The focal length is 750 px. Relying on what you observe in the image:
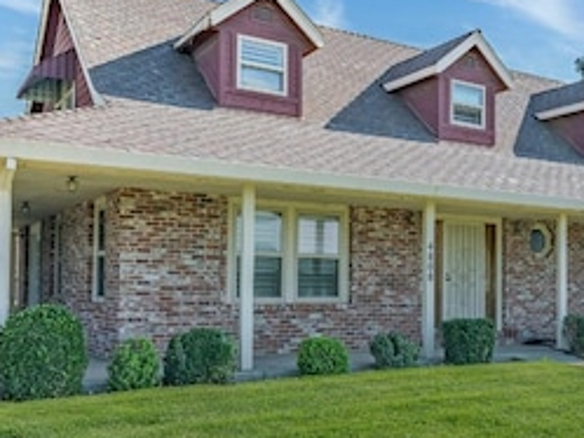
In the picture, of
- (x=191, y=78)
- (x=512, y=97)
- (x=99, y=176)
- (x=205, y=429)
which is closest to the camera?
(x=205, y=429)

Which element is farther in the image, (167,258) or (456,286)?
(456,286)

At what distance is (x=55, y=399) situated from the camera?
892 cm

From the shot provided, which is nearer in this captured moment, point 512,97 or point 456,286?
point 456,286

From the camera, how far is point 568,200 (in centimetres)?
1264

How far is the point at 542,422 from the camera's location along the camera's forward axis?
23.0 ft

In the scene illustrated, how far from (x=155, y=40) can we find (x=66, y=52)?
5.25 ft

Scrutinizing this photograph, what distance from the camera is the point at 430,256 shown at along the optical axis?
479 inches

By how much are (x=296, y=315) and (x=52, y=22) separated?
27.9 feet

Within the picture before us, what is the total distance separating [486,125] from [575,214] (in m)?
3.20

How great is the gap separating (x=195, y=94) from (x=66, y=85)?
2759mm

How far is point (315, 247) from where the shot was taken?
12.9 meters

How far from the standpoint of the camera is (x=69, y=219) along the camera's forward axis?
48.8 ft

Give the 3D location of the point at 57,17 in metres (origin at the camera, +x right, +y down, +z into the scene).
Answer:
(-4.59, -4.02, 16.29)

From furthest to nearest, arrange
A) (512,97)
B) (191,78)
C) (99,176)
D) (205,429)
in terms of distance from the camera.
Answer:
(512,97) > (191,78) > (99,176) > (205,429)

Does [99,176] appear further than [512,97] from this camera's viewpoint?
No

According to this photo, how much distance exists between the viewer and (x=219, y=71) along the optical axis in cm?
1344

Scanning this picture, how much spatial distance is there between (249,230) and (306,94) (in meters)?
5.15

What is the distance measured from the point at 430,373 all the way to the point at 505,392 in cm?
165

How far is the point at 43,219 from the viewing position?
17.1 m

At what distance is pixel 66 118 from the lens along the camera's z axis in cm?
1061

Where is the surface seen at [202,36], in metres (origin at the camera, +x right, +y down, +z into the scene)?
(-1.49, -3.22, 13.90)

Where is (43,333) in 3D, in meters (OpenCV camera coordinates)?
(-2.78, 1.34, 9.06)
